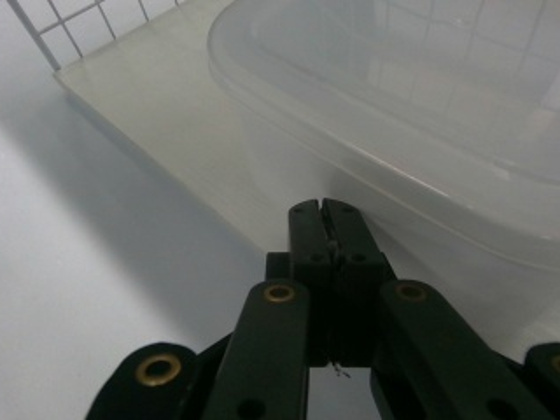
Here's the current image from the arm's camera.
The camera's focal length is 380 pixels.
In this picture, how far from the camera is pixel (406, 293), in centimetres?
7.2 cm.

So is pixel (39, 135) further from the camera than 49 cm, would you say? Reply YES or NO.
NO.

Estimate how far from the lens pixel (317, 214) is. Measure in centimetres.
9.9 cm.

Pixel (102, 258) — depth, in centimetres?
16.7 cm.

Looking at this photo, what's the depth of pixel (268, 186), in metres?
0.158 m.

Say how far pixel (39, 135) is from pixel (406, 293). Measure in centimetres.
22.5 cm.

